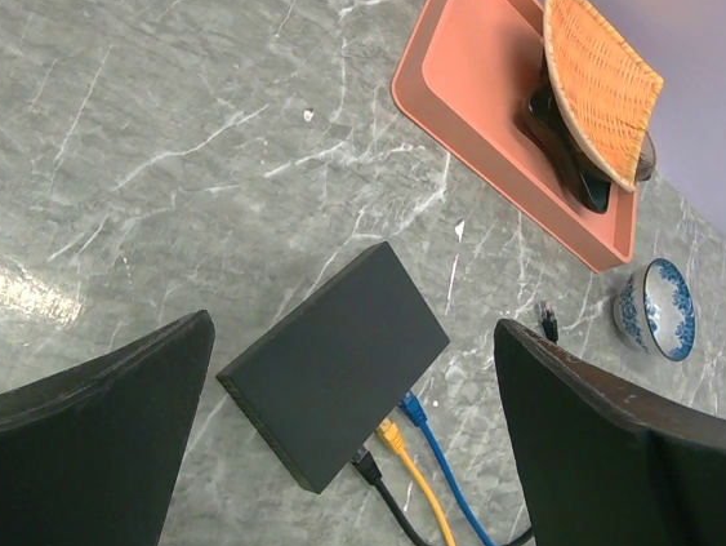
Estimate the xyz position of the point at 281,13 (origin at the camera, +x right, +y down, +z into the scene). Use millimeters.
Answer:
(-66, -210, 404)

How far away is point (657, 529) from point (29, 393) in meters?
0.100

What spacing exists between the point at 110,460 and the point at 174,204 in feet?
0.850

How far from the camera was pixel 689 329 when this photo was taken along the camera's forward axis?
1.967 ft

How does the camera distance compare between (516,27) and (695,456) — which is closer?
(695,456)

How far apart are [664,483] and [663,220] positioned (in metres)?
0.787

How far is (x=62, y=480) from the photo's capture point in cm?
8.0

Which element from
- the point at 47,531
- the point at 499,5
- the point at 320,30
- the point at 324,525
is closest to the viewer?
the point at 47,531

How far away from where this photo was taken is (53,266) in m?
0.285

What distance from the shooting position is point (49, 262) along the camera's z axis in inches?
11.18

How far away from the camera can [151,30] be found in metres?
0.340

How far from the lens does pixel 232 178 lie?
35.5cm

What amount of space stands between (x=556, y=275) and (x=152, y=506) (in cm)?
51.3

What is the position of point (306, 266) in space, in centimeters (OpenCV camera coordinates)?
(-4.2, -0.5, 37.6)

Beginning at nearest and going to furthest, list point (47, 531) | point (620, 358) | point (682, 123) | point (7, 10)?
point (47, 531)
point (7, 10)
point (620, 358)
point (682, 123)

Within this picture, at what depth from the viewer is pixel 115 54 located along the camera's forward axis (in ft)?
1.062

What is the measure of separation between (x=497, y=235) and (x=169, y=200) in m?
0.316

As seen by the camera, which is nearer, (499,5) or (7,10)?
(7,10)

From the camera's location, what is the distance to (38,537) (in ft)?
0.247

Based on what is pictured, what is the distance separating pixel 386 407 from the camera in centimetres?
36.4

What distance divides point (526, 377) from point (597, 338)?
51.8 cm

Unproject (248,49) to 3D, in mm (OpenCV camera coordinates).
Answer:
(-87, -169, 380)
